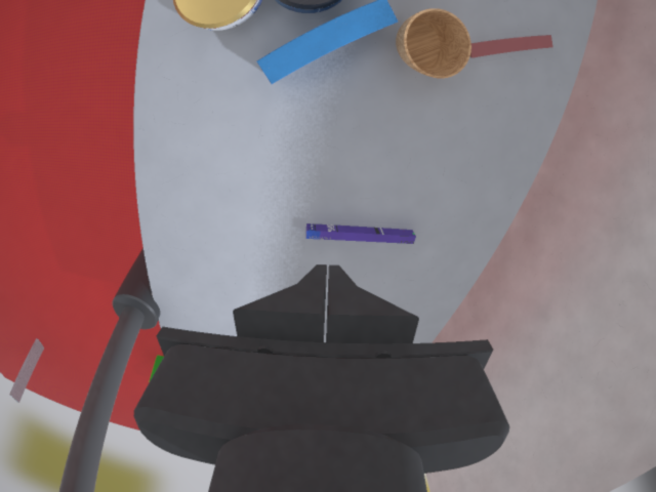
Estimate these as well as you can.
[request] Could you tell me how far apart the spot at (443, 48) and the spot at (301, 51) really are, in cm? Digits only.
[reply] 15.4
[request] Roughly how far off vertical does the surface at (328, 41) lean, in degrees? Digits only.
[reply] 90
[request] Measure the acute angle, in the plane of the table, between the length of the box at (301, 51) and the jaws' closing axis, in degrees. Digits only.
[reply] 30
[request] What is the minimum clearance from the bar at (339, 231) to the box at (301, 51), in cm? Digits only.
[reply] 17.8
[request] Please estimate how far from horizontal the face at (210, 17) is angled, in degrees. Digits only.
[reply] 1
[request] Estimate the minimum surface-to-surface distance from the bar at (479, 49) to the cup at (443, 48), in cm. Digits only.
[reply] 3.2
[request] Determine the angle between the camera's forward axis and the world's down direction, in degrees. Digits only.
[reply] 37
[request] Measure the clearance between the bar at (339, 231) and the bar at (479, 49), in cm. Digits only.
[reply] 23.6
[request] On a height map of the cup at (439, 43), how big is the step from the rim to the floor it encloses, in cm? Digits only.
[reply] 5.0
